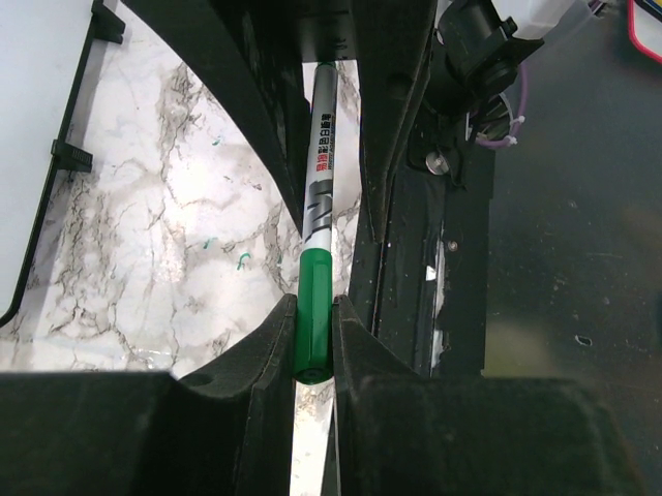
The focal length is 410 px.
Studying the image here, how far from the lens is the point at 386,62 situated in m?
0.107

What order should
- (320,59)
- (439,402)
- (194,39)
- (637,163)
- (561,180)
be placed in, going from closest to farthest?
(439,402) → (194,39) → (320,59) → (561,180) → (637,163)

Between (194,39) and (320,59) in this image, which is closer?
(194,39)

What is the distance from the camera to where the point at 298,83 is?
0.512 ft

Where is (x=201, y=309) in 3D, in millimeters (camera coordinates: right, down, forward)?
(-120, 51, 365)

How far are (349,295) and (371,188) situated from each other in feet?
0.879

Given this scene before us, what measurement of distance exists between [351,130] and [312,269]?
35.4cm

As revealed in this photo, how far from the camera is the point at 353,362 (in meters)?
0.083

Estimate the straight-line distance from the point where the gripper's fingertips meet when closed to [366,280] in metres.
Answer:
0.276

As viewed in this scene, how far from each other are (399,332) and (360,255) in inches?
3.48

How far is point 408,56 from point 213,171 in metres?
0.325

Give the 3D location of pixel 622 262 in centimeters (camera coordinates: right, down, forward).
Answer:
(37.4, 1.3, 51.9)

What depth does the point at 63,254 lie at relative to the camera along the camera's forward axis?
343 mm

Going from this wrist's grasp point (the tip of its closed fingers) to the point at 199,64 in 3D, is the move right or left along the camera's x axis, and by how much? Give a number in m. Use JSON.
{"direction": "left", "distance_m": 0.031}

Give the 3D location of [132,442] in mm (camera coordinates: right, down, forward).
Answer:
(-17, 16, 34)

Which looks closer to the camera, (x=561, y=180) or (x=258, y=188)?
(x=258, y=188)

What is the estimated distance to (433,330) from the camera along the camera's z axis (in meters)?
0.422

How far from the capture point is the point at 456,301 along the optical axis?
437 mm

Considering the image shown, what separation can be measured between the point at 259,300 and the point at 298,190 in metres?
0.240

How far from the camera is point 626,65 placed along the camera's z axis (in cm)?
60.8

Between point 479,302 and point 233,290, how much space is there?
0.264 metres

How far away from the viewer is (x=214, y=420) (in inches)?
1.77

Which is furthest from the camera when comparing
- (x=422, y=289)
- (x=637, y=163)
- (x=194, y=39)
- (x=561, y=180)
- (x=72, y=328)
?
(x=637, y=163)

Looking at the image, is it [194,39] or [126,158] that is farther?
[126,158]

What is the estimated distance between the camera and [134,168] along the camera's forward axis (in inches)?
14.82

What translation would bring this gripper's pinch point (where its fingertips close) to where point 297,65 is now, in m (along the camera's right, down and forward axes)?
(-0.008, -0.092, 0.008)

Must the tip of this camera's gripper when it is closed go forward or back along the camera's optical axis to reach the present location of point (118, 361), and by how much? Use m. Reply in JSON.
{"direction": "forward", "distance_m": 0.188}
